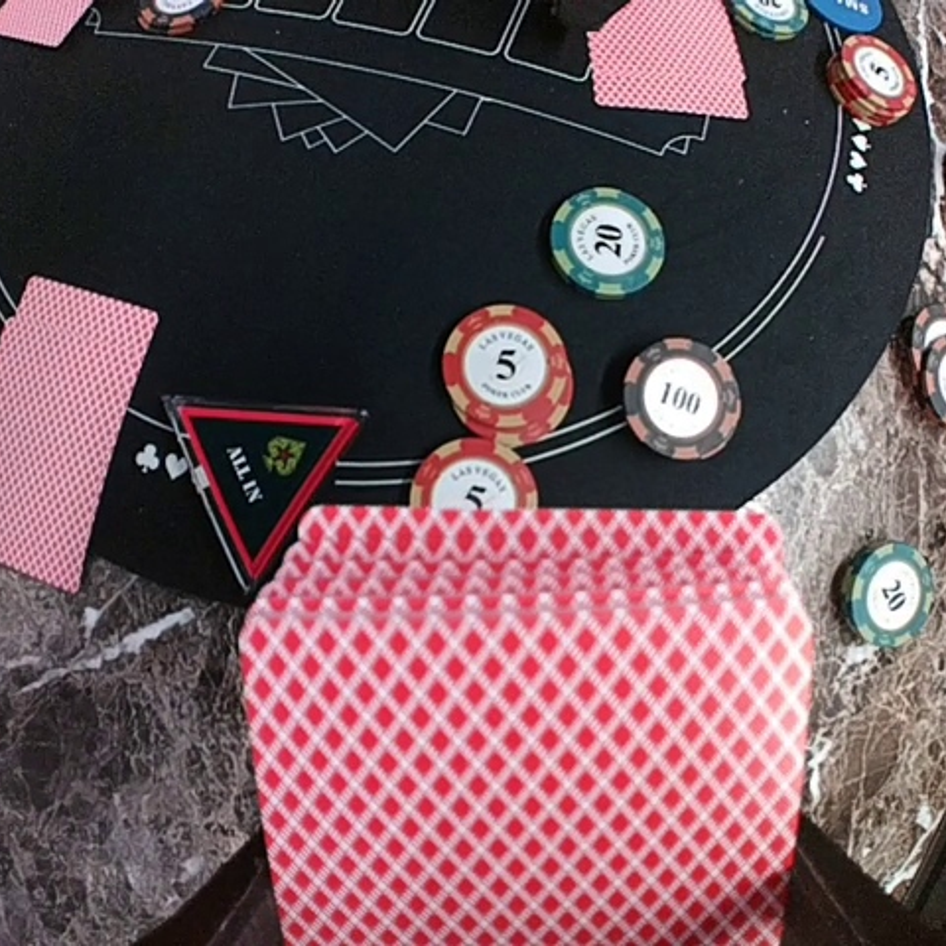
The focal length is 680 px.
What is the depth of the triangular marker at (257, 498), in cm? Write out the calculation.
True span ≈ 5.8 cm
Edge pixels: (251, 586), (264, 407)
Apparent span = √((264 - 251)² + (586 - 407)²) = 179 px
Distance = focal length · true span / apparent span = 680 · 5.8 / 179 = 22.0 cm
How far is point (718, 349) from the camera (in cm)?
22.8
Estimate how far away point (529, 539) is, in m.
0.084
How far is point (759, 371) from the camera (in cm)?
22.9
